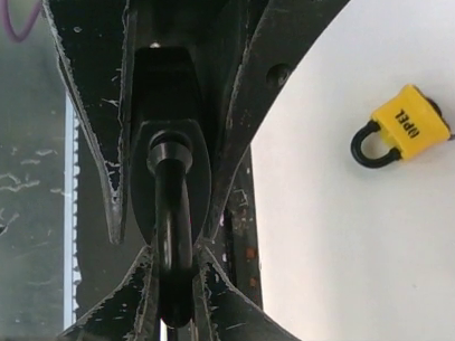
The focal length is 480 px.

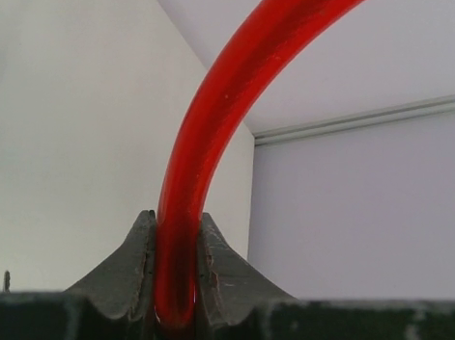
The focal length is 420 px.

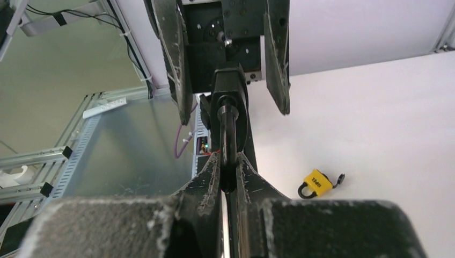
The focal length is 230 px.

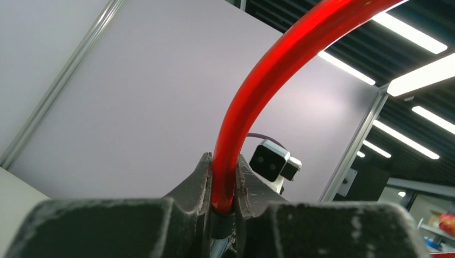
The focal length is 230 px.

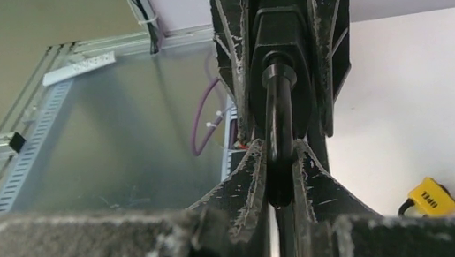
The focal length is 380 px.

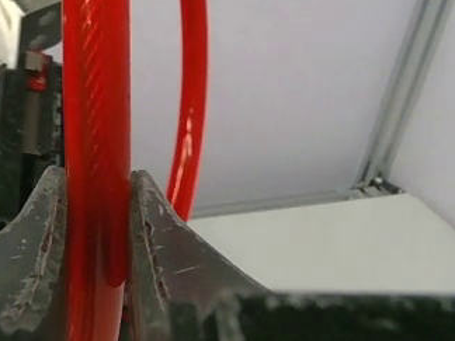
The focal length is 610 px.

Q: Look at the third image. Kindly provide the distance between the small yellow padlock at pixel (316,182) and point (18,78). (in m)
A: 1.528 m.
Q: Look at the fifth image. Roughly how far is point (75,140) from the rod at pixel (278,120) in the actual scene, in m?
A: 0.638 m.
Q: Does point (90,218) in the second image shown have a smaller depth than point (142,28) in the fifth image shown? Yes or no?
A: Yes.
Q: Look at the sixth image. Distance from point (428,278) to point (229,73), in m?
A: 0.336 m.
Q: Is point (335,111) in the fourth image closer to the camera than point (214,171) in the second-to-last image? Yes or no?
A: No.
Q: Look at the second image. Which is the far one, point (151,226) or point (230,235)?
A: Point (230,235).
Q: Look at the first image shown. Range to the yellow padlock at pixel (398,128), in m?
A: 0.365 m.
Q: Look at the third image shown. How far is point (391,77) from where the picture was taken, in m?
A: 0.683 m.
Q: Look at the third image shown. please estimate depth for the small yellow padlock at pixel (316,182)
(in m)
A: 0.463 m.
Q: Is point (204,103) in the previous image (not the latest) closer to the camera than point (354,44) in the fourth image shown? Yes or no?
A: Yes.
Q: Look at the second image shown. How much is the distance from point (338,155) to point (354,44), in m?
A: 0.283 m.
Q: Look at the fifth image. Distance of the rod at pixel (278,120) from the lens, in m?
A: 0.128 m.
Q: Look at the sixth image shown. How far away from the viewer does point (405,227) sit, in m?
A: 0.861 m.
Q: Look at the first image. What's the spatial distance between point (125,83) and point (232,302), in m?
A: 0.069 m.
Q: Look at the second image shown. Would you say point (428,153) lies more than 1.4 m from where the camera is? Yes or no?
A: No.
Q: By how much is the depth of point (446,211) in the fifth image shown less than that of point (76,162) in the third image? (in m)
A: 0.224 m.
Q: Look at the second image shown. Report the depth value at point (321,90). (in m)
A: 0.933 m.
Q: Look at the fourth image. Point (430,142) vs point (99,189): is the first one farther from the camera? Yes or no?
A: Yes.
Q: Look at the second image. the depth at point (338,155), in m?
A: 1.009 m.
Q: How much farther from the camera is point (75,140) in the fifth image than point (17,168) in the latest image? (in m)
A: 0.496 m.
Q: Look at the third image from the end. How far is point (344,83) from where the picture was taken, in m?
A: 0.860 m.
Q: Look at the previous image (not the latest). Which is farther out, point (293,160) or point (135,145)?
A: Point (135,145).
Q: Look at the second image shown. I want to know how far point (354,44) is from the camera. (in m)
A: 0.814 m.
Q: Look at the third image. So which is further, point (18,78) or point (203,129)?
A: Point (18,78).
